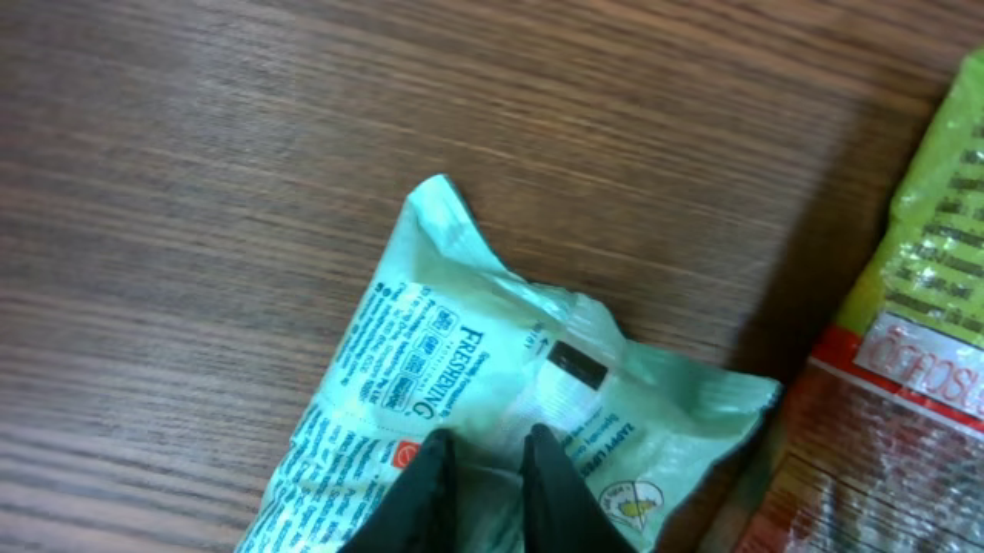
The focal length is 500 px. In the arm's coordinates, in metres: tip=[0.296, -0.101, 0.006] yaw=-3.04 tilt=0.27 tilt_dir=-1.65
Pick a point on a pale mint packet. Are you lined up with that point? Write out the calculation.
Pale mint packet: pixel (458, 331)
Where the gripper would land: (489, 453)
Error right in the image ≈ -0.006 m
Error up in the image ≈ 0.024 m
Image right, in the arm's axes = (cos(yaw), sin(yaw)) = (cos(-3.04), sin(-3.04)) = (-0.995, -0.101)
Image up, in the arm's axes = (-sin(yaw), cos(yaw)) = (0.101, -0.995)
Move = error right * image right + error up * image up = -0.006 * (-0.995, -0.101) + 0.024 * (0.101, -0.995) = (0.008, -0.023) m
Goal = tip + move = (0.296, -0.101) + (0.008, -0.023) = (0.304, -0.124) m
Distance to move = sqrt(0.008^2 + (-0.023)^2) = 0.024 m
Lined up (within 0.02 m)? 0.024 >= 0.02, so no
